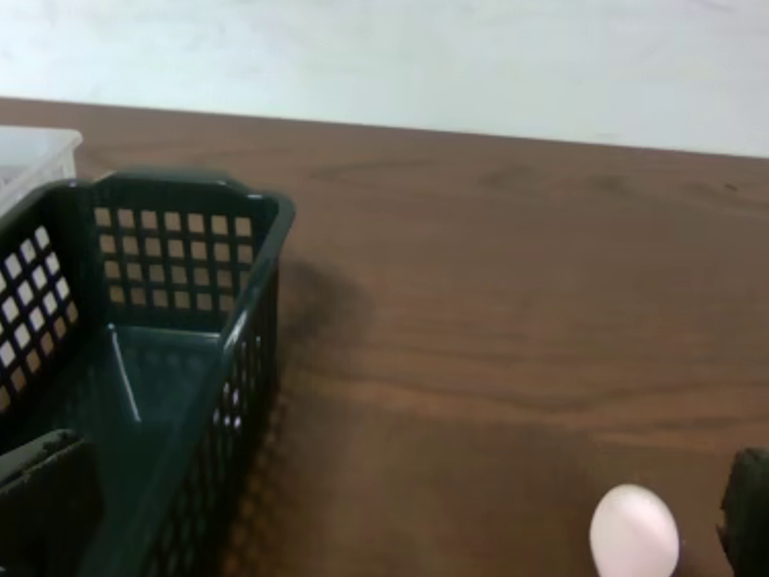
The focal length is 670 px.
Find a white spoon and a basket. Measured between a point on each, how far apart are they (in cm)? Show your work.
White spoon: pixel (632, 528), depth ≈ 24.3 cm
Basket: pixel (91, 325), depth ≈ 35.0 cm
Gap in the image plane ≈ 25.7 cm
Depth gap = 35.0 − 24.3 = 10.7 cm
Distance = √(gap in the image plane² + depth gap²) = √(25.7² + 10.7²) = 27.8 cm
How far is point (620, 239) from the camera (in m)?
0.460
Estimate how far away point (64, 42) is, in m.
0.596
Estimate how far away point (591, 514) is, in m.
0.275
